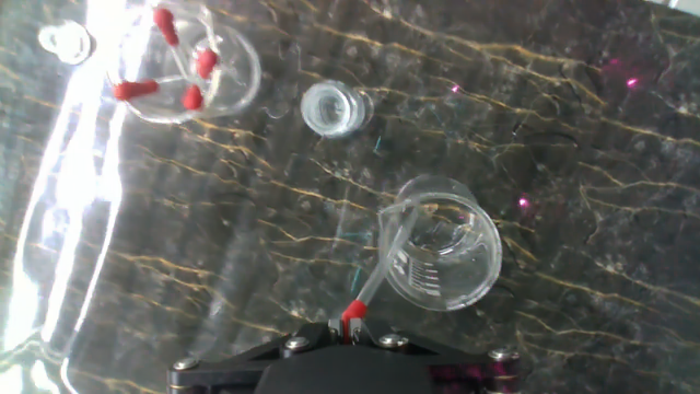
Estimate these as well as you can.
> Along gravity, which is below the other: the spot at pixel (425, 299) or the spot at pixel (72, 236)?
the spot at pixel (72, 236)
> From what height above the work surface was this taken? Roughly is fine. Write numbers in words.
forty-five centimetres
